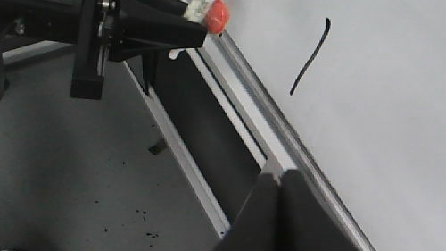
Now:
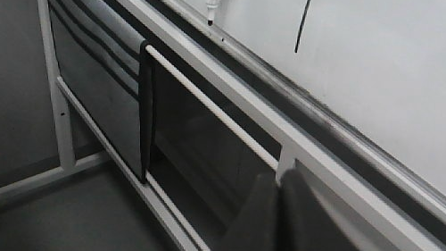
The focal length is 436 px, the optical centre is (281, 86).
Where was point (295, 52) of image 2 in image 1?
[290, 94]
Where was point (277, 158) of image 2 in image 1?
[264, 159]
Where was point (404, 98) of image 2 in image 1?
[386, 203]
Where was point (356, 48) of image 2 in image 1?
[349, 134]
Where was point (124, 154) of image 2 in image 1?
[128, 61]
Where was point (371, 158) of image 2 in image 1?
[345, 225]
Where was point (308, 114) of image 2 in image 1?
[294, 152]
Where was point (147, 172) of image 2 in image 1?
[150, 86]
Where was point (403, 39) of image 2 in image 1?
[397, 160]
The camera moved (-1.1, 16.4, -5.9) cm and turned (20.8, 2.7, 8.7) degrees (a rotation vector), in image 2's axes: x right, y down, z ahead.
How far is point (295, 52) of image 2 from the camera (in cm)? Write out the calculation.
Match in image 1: (290, 94)
Lens distortion: small
Without the rotation = (290, 94) rotated by (-20.8, -2.7, -8.7) degrees = (283, 260)
Disparity in y = 260 - 52 = 208 px
Pixels from centre = 260 - 86 = 174 px
Depth = (focal length · move down - pixels from centre · move ahead) / disparity = (436 · 16.4 - 174 · (-5.9)) / 208 = (7150.4 - (-1026.6)) / 208 = 8177 / 208 = 39.3 cm
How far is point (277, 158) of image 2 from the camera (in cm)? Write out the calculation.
Match in image 1: (264, 159)
Lens distortion: small
Without the rotation = (264, 159) rotated by (-20.8, -2.7, -8.7) degrees = (265, 344)
Disparity in y = 344 - 158 = 186 px
Pixels from centre = 344 - 86 = 258 px
Depth = (focal length · move down - pixels from centre · move ahead) / disparity = (436 · 16.4 - 258 · (-5.9)) / 186 = (7150.4 - (-1522.2)) / 186 = 8672.6 / 186 = 46.6 cm
